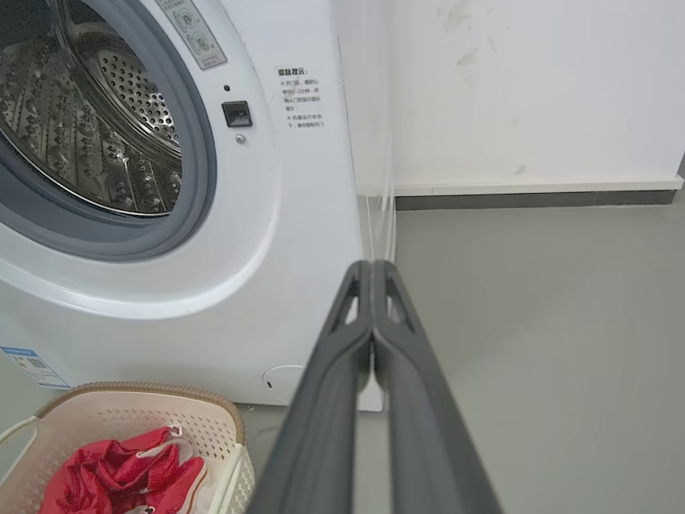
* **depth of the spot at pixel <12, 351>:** 0.635m.
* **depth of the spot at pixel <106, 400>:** 0.560m.
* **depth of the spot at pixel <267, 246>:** 0.412m.
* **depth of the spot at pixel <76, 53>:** 0.703m.
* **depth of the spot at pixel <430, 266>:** 0.872m.
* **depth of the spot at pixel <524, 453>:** 0.546m.
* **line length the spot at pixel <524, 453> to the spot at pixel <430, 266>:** 0.420m.
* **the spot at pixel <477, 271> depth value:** 0.838m.
